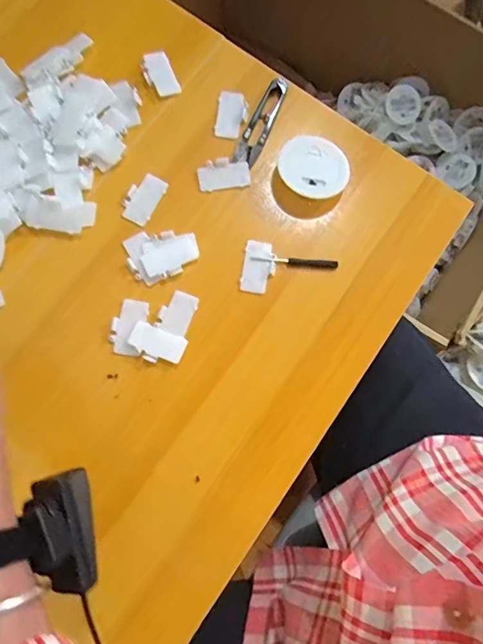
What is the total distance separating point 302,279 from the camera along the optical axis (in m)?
0.422

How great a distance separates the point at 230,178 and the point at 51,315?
20.2 cm

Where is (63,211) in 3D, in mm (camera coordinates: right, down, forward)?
(-156, -97, 406)

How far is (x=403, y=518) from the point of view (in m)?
0.333

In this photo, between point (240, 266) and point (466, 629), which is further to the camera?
point (240, 266)

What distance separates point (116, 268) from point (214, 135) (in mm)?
156

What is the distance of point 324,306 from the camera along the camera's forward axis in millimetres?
429

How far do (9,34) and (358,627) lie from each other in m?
0.665

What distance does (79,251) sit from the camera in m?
0.411

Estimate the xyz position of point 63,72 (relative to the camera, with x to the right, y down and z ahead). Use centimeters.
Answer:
(-16.6, -23.3, 43.4)

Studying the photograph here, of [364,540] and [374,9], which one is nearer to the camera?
[364,540]

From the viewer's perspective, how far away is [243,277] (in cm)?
41.3

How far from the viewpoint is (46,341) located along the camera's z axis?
1.301ft

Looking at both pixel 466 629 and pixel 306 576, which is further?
pixel 306 576

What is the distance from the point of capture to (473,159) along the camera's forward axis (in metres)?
0.836

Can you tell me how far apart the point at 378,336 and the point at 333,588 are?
22.1 cm

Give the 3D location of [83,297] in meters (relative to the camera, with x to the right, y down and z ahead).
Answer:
(-0.138, -0.022, 0.404)

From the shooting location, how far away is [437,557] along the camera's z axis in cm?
29.4

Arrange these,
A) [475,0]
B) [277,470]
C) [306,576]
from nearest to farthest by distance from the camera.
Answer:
[306,576] < [277,470] < [475,0]

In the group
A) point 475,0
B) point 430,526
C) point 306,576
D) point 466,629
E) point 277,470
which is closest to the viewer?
point 466,629

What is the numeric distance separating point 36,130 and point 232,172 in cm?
18.1

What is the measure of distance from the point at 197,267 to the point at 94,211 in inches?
4.16

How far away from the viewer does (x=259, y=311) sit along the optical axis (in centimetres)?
41.0
